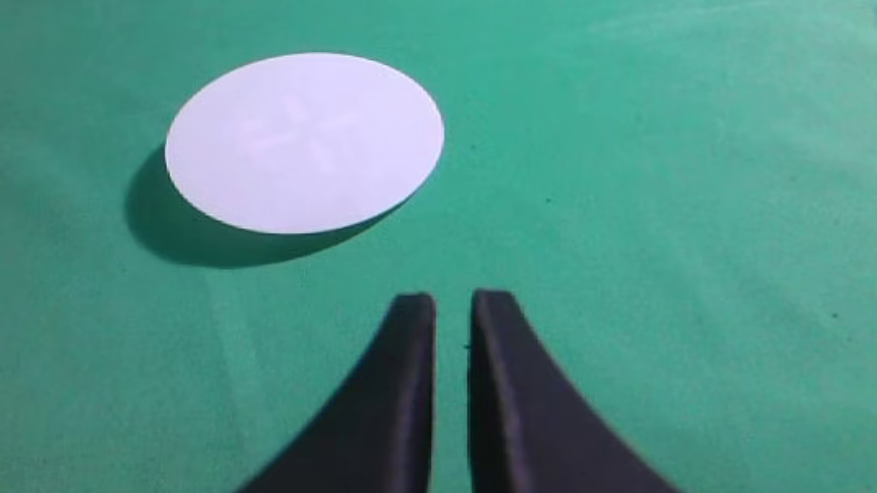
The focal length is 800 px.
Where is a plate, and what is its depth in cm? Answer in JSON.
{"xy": [306, 142], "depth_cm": 34.5}
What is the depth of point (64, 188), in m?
0.352
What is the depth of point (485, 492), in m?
0.095
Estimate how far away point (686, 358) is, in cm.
25.0
